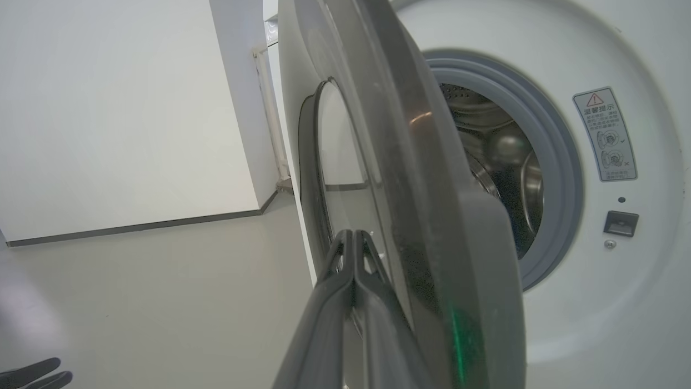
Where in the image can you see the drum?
(500,159)

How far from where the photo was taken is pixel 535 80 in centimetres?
23.3

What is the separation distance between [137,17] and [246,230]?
4.140 feet

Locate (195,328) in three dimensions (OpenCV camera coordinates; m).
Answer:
(-0.436, 0.392, 0.785)

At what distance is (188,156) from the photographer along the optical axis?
154.7cm

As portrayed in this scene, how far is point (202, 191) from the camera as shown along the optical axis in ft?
5.22

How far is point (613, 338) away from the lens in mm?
237

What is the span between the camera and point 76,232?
5.366 feet

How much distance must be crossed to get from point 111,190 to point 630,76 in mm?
2123

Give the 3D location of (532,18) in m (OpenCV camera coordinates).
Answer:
(0.155, -0.147, 0.219)

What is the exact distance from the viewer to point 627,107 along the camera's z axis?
195 millimetres

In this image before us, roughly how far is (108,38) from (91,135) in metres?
0.54

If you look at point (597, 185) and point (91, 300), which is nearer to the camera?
point (597, 185)

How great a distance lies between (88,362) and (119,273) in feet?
1.80

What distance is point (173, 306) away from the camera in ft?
2.92

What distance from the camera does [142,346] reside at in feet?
2.40

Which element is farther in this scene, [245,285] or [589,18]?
[245,285]

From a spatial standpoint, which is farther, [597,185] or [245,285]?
[245,285]
